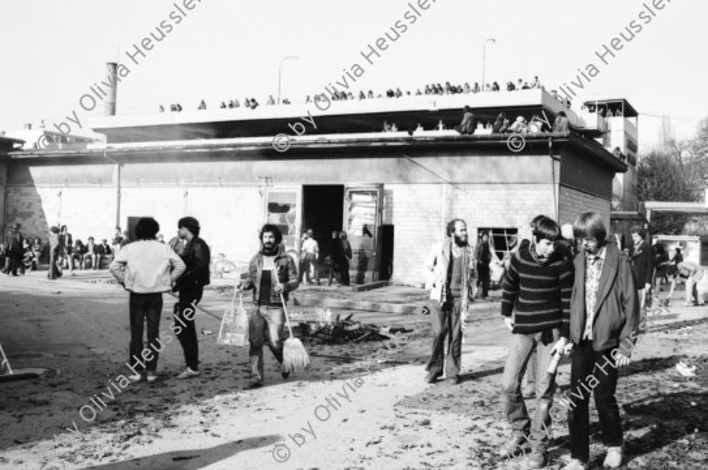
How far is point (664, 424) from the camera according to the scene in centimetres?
596

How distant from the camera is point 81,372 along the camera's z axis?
26.4 ft

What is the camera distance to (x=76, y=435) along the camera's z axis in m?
5.68

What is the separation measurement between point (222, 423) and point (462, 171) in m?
16.4

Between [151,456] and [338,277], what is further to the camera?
[338,277]

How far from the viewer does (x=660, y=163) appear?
56.7 metres

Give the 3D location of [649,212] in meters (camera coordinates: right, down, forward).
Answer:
(18.28, -1.41, 39.15)

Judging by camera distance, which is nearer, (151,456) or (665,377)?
(151,456)

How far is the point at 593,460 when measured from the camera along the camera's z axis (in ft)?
16.5

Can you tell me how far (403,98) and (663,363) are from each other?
1036 inches

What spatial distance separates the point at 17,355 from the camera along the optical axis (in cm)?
885

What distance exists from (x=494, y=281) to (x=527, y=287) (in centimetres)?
1655

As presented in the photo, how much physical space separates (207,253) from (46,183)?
24.4 meters

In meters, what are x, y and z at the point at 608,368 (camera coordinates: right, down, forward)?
(1.86, 0.98, 4.66)

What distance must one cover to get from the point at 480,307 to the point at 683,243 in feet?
87.8

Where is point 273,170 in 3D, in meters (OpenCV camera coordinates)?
(-3.06, -2.45, 24.06)

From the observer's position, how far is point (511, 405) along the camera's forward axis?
16.8ft

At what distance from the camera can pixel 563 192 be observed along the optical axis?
20449mm

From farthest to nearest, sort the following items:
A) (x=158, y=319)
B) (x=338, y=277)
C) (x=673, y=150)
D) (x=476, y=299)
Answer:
(x=673, y=150), (x=338, y=277), (x=476, y=299), (x=158, y=319)

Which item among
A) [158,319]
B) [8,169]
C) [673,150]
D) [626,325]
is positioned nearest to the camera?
[626,325]

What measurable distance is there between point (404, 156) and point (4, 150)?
19.4 meters

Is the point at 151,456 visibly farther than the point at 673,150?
No

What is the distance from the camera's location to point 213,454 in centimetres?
518
